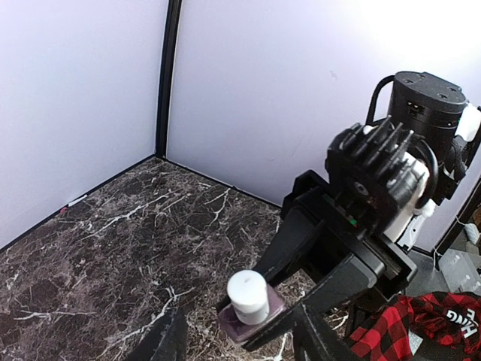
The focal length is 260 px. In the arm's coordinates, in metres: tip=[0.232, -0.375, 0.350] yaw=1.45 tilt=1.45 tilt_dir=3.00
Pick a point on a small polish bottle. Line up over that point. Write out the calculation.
Small polish bottle: pixel (256, 304)
Spot straight below the gripper: (240, 318)
Gap right in the picture ≈ 0.005 m
Gap up in the picture ≈ 0.005 m
Picture right, in the arm's axes = (cos(yaw), sin(yaw)) = (cos(1.45), sin(1.45)) = (0.121, 0.993)
Picture up, in the arm's axes = (-sin(yaw), cos(yaw)) = (-0.993, 0.121)
Move = gap right · picture right + gap up · picture up = 0.005 · (0.121, 0.993) + 0.005 · (-0.993, 0.121) = (-0.004, 0.006) m
Goal = tip + move = (0.232, -0.375) + (-0.004, 0.006) = (0.228, -0.369) m
Distance to move = √((-0.004)² + 0.006²) = 0.007 m
Lined up before moving (within 0.02 m)? 0.007 < 0.02, so yes
